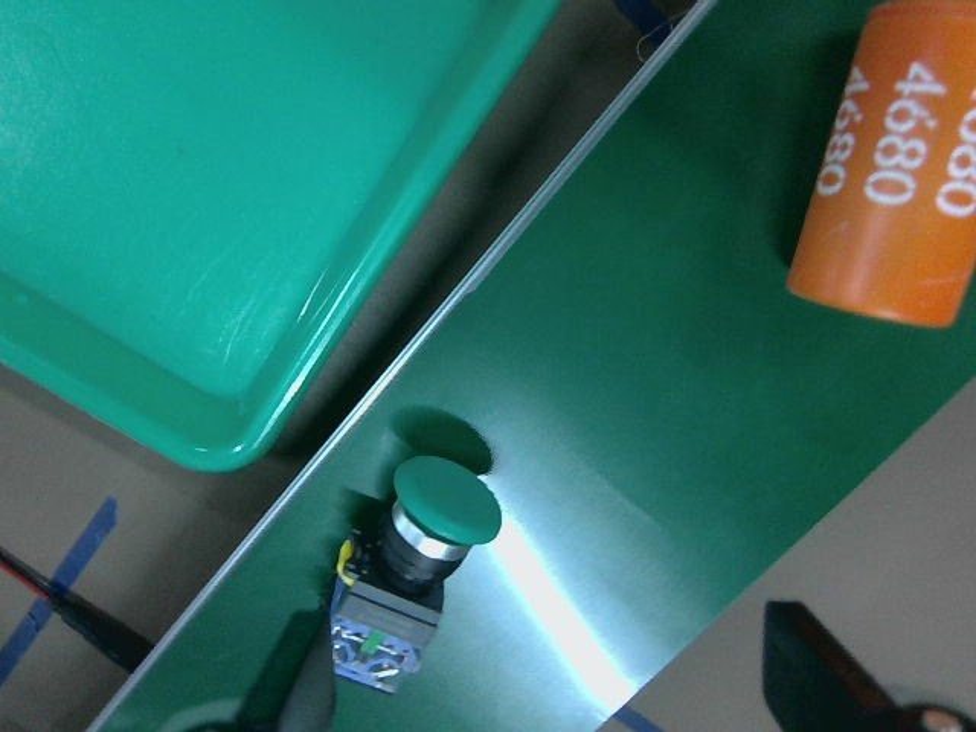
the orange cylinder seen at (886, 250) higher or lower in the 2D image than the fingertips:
higher
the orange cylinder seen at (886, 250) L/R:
right
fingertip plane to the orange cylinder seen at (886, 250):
3.9 centimeters
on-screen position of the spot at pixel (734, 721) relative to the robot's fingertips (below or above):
below
